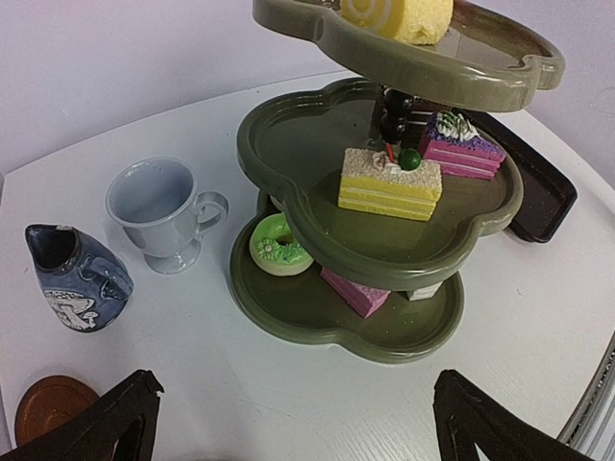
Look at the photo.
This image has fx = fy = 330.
<question>If the two vertical halves of the frame changed places, would the cup be found to the right of the centre line?</question>
<answer>yes</answer>
<question>Is less or more of the cup found on the photo's right half than on its left half?</question>
<answer>less</answer>
